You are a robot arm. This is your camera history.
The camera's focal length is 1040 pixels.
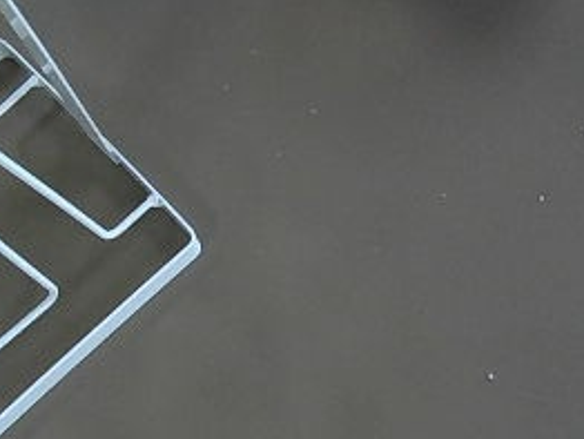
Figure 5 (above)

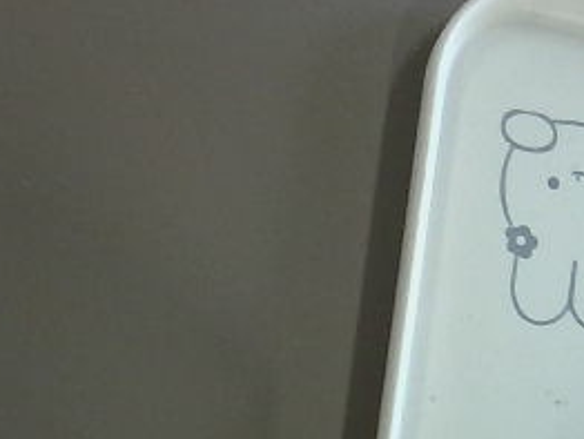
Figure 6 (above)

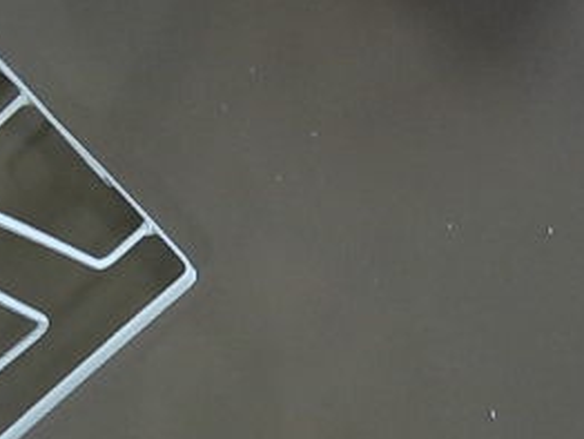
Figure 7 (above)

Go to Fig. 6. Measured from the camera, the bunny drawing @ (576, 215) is three hundred seventeen millimetres away.
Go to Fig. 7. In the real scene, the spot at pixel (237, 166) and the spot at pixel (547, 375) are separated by one hundred forty-nine millimetres, point to point.
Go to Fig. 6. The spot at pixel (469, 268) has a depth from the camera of three hundred five millimetres.
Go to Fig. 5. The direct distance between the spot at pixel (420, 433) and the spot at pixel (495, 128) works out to one hundred thirty-two millimetres.
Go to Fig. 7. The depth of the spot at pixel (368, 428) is three hundred ninety-five millimetres.
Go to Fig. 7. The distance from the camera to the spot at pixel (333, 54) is four hundred thirty-six millimetres.
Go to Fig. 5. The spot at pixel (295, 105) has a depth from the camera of four hundred forty-nine millimetres.
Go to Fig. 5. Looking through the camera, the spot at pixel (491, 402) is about four hundred one millimetres away.
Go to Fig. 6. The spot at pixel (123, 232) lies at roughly two hundred seventy-nine millimetres from the camera.
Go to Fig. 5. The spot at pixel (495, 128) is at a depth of four hundred thirty-eight millimetres.
